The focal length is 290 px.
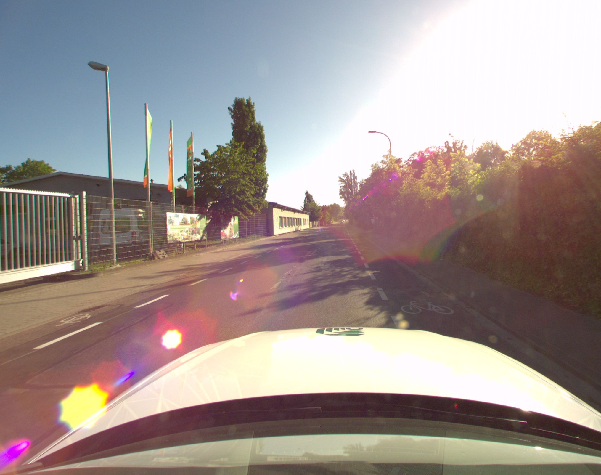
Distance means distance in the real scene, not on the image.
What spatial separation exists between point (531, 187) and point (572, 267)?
71.2 inches

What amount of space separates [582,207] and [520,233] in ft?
5.50

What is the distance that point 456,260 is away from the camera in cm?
921

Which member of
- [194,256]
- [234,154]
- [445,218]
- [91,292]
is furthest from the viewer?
[234,154]

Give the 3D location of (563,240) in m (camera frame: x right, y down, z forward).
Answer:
(4.85, 0.06, 4.74)

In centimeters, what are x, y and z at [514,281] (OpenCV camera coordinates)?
(466, 95, 580)

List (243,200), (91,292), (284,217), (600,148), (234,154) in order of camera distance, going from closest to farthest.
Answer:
(600,148), (91,292), (234,154), (243,200), (284,217)

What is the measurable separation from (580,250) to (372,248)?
35.0ft

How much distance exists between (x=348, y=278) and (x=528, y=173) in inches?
185

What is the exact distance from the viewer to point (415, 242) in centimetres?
1528

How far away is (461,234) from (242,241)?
56.6 ft

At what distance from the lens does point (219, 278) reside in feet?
28.8

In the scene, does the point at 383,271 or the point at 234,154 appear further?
the point at 234,154

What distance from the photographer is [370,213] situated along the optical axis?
4319 cm

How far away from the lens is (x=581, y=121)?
15.6 ft

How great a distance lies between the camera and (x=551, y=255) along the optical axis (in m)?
5.08

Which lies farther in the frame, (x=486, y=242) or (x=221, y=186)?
(x=221, y=186)

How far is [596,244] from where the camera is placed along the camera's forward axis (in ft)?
13.7

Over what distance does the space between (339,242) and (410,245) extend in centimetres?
554

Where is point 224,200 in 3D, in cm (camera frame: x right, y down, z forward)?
(-506, -251, 2032)

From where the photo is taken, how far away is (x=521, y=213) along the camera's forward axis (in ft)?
18.9

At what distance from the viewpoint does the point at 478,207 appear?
24.9 ft

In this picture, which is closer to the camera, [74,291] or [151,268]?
[74,291]
